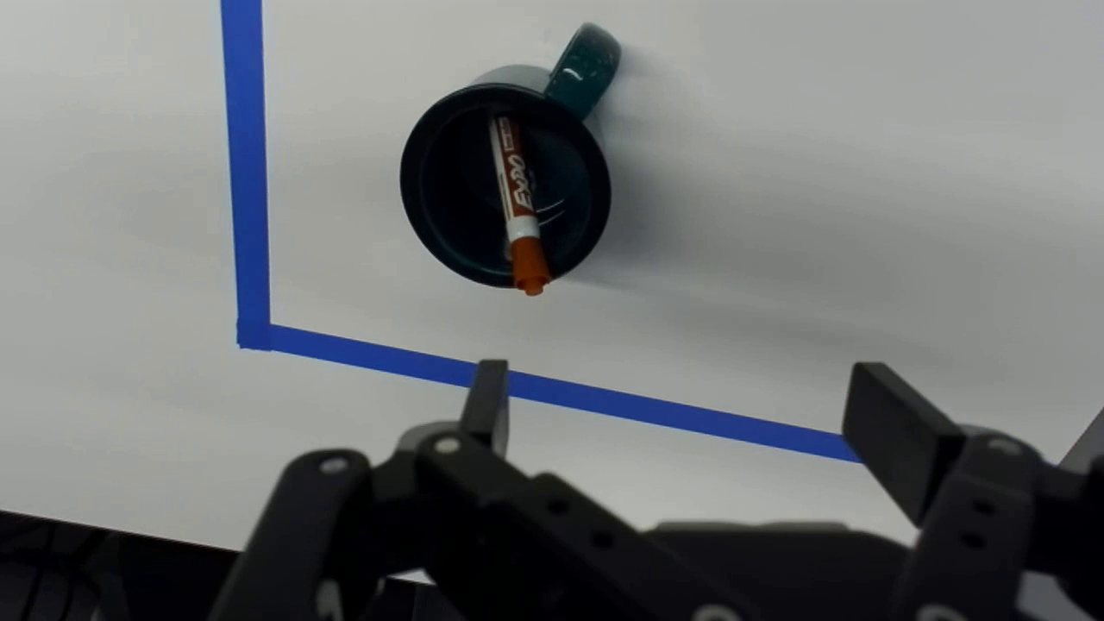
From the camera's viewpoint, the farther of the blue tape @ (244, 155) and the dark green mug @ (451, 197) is the blue tape.
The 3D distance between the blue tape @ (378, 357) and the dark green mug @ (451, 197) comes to 173 millimeters.
